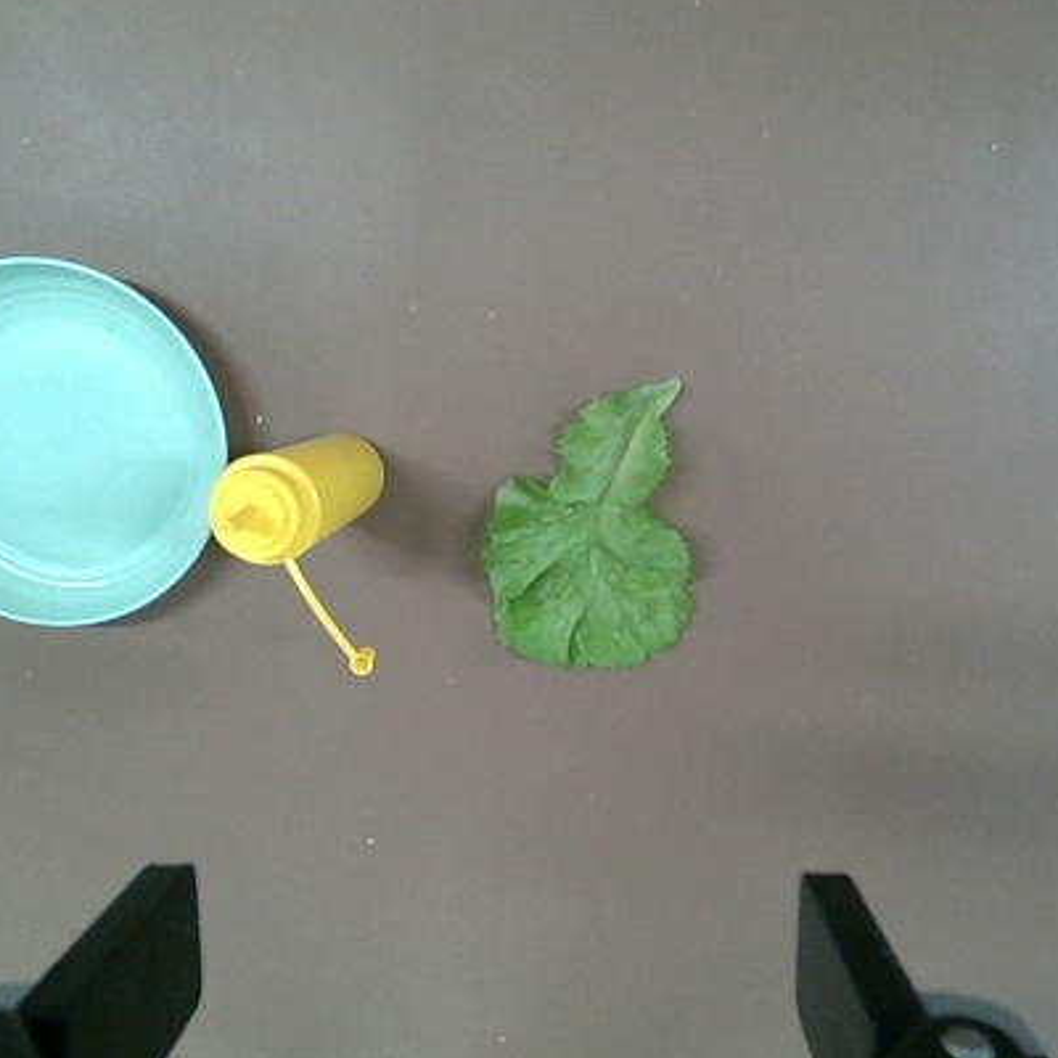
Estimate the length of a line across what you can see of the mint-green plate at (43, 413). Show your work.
Real size ≈ 19.6 cm
Opposite edges: (1, 613), (81, 268)
Size in pixels = √((81 − 1)² + (613 − 268)²) = 354 px
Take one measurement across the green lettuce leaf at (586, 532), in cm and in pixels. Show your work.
Real size ≈ 14.3 cm
Opposite edges: (579, 411), (594, 664)
Size in pixels = √((594 − 579)² + (664 − 411)²) = 253 px
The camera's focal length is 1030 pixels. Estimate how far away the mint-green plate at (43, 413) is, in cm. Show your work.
Distance = focal length × real size / size in pixels = 1030 × 19.6 / 354 = 57.0 cm
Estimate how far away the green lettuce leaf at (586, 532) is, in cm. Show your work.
Distance = focal length × real size / size in pixels = 1030 × 14.3 / 253 = 58.2 cm
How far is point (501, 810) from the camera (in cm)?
60.3
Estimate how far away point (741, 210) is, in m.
0.538
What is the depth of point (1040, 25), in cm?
51.7
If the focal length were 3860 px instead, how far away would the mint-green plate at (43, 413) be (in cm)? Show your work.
Distance = focal length × real size / size in pixels = 3860 × 19.6 / 354 = 213.7 cm
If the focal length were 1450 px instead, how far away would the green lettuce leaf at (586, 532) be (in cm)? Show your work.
Distance = focal length × real size / size in pixels = 1450 × 14.3 / 253 = 82.0 cm
